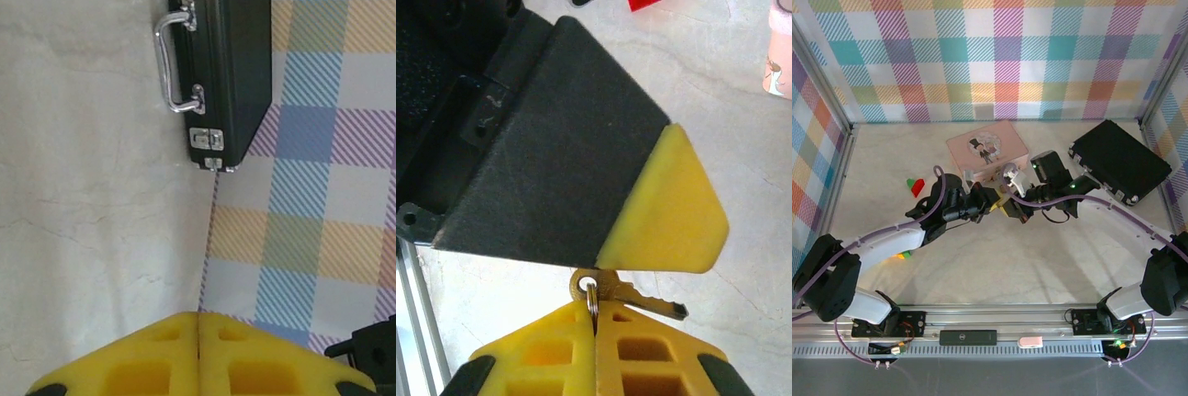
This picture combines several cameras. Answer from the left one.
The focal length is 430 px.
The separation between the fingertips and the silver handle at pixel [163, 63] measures 38 cm.
